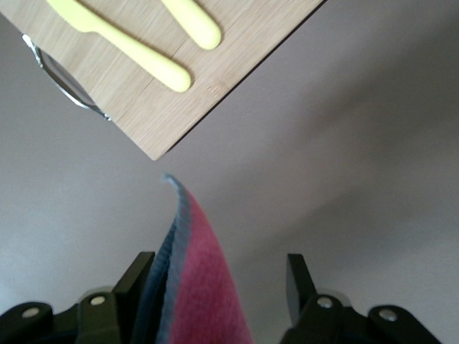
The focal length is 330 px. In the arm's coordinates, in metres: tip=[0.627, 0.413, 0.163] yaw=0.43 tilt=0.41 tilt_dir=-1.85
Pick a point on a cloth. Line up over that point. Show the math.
Cloth: pixel (189, 285)
Going straight down, the gripper lands at: (277, 143)
Offset right in the image ≈ -0.005 m
Offset up in the image ≈ 0.015 m, ignoring height (the point only appears below the landing spot because of the viewpoint)
Image right, in the arm's axes = (cos(yaw), sin(yaw)) = (cos(0.43), sin(0.43)) = (0.909, 0.417)
Image up, in the arm's axes = (-sin(yaw), cos(yaw)) = (-0.417, 0.909)
Move = offset right · image right + offset up · image up = -0.005 · (0.909, 0.417) + 0.015 · (-0.417, 0.909) = (-0.011, 0.012) m
Target = tip + move = (0.627, 0.413) + (-0.011, 0.012) = (0.616, 0.425) m
Length of the move = √((-0.011)² + 0.012²) = 0.016 m
Already lined up (within 0.02 m)? 0.016 < 0.02, so yes
